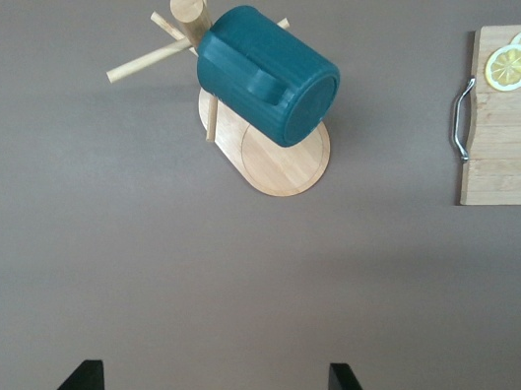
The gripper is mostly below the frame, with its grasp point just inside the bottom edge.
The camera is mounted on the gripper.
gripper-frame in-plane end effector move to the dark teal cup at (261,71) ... 2.4 centimeters to the right / 17.3 centimeters up.
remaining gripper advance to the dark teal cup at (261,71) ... 12.3 centimeters.
